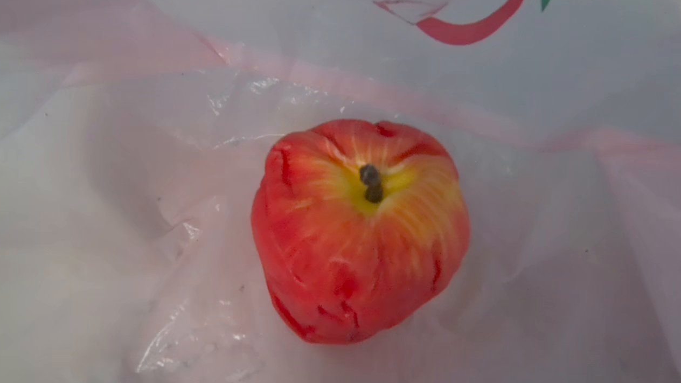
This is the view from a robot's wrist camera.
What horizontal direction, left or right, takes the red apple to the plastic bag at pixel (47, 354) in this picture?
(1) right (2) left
2

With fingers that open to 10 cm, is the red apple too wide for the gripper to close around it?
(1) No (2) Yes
1

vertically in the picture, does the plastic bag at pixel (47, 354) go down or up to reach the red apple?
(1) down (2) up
2

